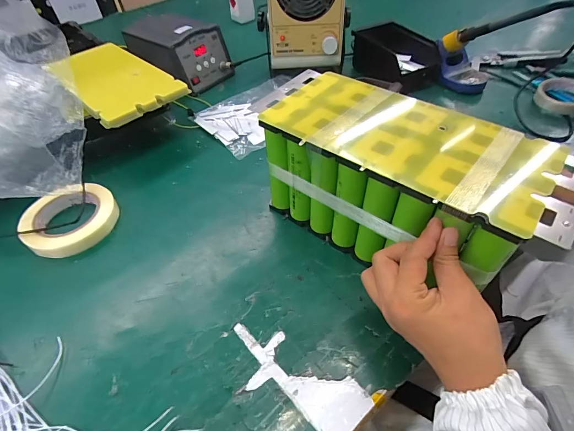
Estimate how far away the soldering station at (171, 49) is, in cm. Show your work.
Edge pixels: (142, 17), (231, 76)
True size ≈ 23.1 cm
Size in the image = √((231 − 142)² + (76 − 17)²) = 107 px
Focal length ≈ 330 px
Depth = focal length × true size ÷ size in the image = 330 × 23.1 ÷ 107 = 71.2 cm
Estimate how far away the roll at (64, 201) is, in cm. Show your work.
Edge pixels: (18, 238), (118, 206)
True size ≈ 14.7 cm
Size in the image = √((118 − 18)² + (238 − 206)²) = 105 px
Depth = focal length × true size ÷ size in the image = 330 × 14.7 ÷ 105 = 46.2 cm
